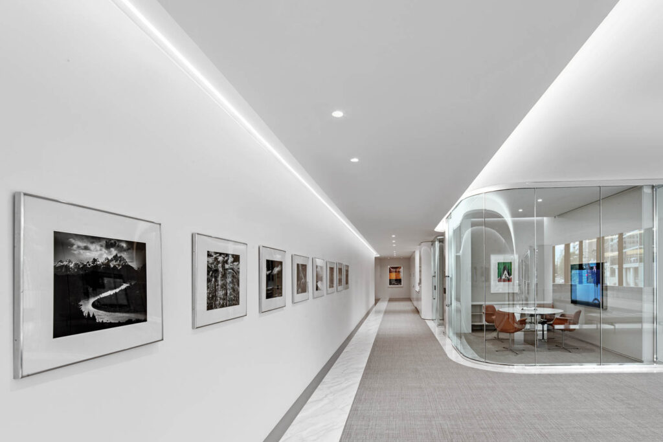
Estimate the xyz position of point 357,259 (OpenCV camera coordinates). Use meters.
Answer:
(0.83, 1.21, 14.14)

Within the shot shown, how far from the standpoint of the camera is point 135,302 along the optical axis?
2.06m

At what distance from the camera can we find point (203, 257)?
2.85 m

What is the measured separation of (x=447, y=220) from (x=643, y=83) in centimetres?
727

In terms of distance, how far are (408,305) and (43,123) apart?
23369 mm

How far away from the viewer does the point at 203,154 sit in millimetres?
2926

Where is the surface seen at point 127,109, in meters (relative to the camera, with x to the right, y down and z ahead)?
(-0.96, -0.53, 2.11)

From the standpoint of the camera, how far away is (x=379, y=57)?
2578 millimetres

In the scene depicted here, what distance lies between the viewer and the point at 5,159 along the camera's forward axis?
1.43 meters

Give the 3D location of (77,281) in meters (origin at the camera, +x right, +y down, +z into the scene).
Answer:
(-0.96, 0.23, 1.69)

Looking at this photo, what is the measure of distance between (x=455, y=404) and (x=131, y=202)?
4.95 meters

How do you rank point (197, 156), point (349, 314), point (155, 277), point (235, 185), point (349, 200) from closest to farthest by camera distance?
point (155, 277) < point (197, 156) < point (235, 185) < point (349, 200) < point (349, 314)

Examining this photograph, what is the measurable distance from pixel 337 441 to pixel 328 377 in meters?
2.62

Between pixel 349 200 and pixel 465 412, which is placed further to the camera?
pixel 349 200

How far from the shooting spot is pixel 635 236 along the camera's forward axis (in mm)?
7707

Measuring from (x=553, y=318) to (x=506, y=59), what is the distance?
644 cm

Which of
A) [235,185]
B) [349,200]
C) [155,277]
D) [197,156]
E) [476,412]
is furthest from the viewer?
[349,200]

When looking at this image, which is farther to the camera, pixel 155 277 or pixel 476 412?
pixel 476 412

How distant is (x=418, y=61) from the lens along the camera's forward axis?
2623 millimetres

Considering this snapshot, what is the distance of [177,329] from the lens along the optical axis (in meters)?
2.53

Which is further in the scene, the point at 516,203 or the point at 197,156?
the point at 516,203

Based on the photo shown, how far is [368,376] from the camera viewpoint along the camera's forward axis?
23.5 ft

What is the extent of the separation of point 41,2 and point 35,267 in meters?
0.95
